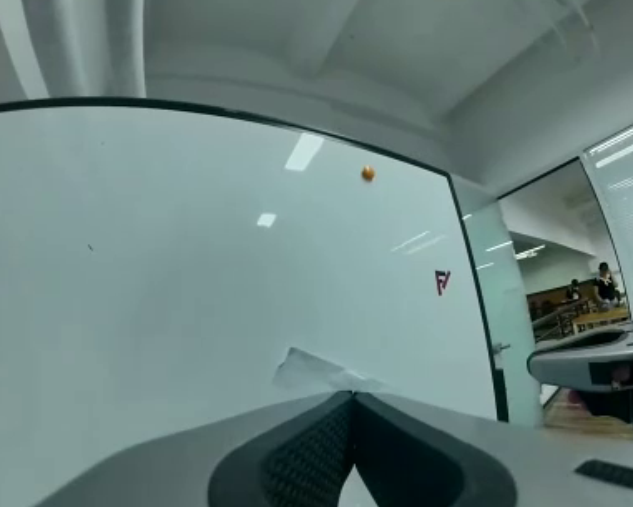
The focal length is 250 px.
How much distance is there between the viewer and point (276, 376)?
323 millimetres

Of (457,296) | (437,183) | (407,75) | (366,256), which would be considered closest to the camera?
(366,256)

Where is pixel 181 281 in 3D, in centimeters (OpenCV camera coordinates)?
(-17.7, 3.5, 31.5)

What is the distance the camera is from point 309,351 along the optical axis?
13.89 inches

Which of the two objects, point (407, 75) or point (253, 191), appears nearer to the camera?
point (253, 191)

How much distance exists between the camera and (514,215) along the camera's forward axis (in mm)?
2212

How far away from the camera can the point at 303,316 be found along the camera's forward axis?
0.366 m

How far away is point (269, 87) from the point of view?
63.39 inches

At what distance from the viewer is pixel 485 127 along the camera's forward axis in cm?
223.0

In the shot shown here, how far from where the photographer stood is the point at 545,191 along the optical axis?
1.877 metres

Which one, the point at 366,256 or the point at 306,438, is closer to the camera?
the point at 306,438

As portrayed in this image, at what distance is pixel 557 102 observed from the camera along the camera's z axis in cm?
151.5

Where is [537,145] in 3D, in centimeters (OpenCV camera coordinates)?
(209.1, -110.7, 178.0)

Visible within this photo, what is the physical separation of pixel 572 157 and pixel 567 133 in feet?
0.750

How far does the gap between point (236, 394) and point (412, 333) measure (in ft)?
1.064

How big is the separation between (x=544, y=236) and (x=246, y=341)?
117.08 inches

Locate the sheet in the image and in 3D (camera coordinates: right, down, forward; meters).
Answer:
(313, 371), at (-0.008, 0.172, 0.344)

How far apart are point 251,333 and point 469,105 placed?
3.262 m
